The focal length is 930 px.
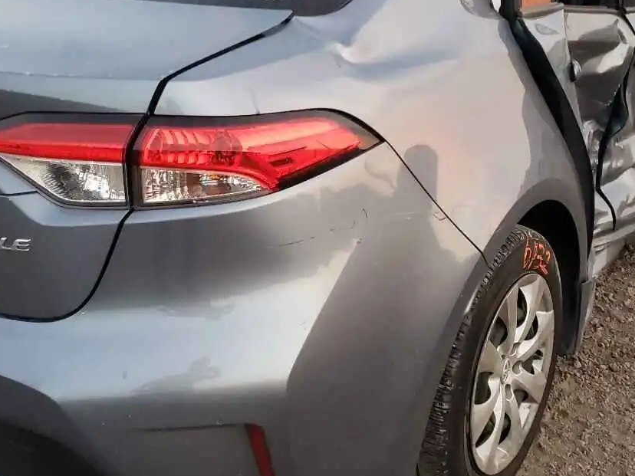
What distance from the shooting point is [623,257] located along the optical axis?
4027 mm

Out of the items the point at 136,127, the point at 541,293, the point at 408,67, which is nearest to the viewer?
the point at 136,127

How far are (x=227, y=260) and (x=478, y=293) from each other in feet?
2.24

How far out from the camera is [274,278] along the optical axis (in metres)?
1.61

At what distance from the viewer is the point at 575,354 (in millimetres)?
2889

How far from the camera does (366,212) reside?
1.71 m

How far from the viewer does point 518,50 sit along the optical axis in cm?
221

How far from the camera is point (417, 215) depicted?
182 cm

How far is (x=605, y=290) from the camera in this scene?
370 cm

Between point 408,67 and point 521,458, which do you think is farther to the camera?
point 521,458

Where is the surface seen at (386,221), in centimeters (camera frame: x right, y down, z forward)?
(13, -3, 175)

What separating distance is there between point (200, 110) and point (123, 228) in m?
0.24

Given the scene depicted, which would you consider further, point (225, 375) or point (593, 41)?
point (593, 41)

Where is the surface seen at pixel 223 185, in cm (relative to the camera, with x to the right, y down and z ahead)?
(-16, -9, 157)

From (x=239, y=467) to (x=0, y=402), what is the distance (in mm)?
442

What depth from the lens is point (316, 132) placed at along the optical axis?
165 centimetres

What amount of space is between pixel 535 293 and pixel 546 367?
0.27 meters

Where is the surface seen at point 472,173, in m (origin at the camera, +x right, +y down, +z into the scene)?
(0.32, -0.14, 1.96)

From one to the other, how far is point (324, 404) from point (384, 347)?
0.57 feet

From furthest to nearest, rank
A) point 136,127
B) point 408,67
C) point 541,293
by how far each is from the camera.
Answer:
1. point 541,293
2. point 408,67
3. point 136,127

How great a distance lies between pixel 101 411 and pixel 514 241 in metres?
1.05

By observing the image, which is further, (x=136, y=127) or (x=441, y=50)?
(x=441, y=50)

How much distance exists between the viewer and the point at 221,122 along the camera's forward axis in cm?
155
